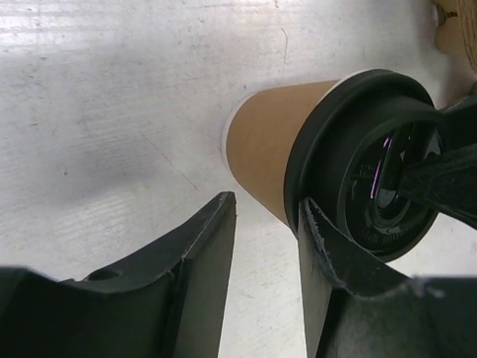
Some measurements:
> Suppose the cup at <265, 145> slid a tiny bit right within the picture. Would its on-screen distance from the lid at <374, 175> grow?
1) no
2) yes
1
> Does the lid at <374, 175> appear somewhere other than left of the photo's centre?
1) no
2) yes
2
